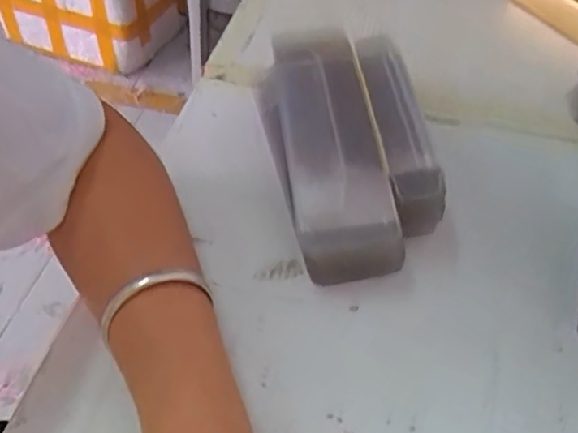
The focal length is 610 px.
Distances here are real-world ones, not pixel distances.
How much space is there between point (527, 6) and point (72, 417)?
53.9 centimetres

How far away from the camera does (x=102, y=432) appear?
0.945ft

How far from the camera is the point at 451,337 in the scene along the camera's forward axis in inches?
13.34

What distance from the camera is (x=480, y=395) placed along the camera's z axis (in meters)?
0.317

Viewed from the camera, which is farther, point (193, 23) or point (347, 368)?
point (193, 23)

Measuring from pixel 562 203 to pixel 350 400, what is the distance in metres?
0.210

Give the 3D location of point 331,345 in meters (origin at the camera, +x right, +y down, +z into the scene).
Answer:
(0.023, 0.071, 0.334)

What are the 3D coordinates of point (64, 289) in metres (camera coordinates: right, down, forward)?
(-0.447, 0.146, 1.211)

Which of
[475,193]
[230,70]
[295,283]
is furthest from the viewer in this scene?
[230,70]

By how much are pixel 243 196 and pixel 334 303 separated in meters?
0.099

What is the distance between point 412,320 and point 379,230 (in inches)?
2.18

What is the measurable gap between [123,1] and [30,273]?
2.521 ft

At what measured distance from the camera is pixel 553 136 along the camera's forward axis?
0.459 meters

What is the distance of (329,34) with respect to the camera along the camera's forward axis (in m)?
0.459

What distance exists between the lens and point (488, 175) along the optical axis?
43.3 centimetres

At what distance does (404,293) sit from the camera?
0.360m

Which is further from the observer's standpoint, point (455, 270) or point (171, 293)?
point (455, 270)

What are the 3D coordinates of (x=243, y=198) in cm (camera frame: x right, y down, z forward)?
(-3.0, -1.2, 40.1)

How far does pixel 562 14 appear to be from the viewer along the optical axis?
0.548 meters

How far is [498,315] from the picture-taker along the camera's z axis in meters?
0.349

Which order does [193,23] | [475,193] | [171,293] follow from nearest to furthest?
1. [171,293]
2. [475,193]
3. [193,23]

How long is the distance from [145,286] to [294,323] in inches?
3.64

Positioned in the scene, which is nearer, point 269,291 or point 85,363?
point 85,363
